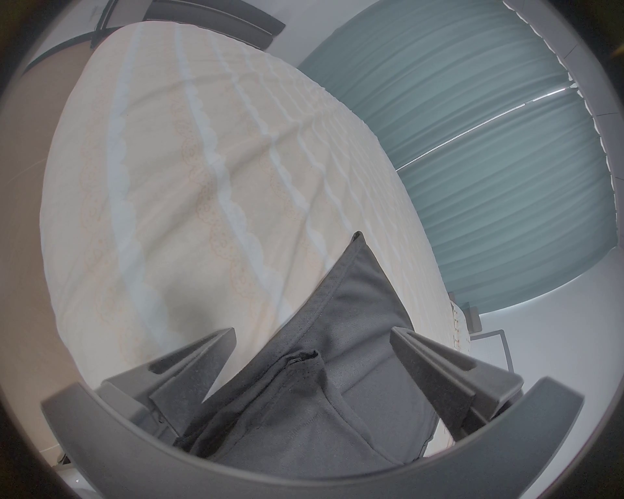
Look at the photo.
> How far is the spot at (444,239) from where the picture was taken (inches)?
It's roughly 51.7 in from the lens.
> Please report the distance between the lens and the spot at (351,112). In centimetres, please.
Looks like 70.7 cm.
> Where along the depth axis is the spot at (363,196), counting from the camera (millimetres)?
Depth: 326 mm.
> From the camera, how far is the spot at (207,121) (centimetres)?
The spot at (207,121) sits about 12.0 cm away.
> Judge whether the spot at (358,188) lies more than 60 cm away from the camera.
No.
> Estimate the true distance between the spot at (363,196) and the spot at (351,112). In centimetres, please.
The distance is about 71.5 cm.
